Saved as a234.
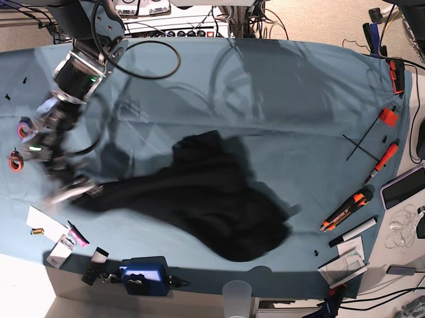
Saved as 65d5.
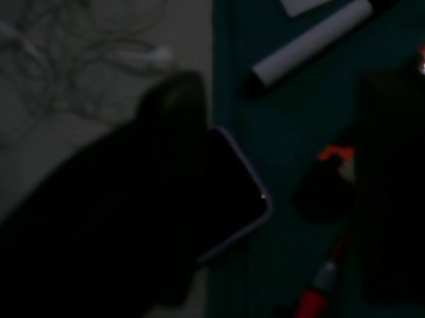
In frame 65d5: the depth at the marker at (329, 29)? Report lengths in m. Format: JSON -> {"answer_m": 0.361}
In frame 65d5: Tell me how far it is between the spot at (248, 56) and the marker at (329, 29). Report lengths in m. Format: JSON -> {"answer_m": 0.058}
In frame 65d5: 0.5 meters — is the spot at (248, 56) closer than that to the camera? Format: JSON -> {"answer": true}
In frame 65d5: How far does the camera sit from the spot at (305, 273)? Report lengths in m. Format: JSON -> {"answer_m": 0.334}
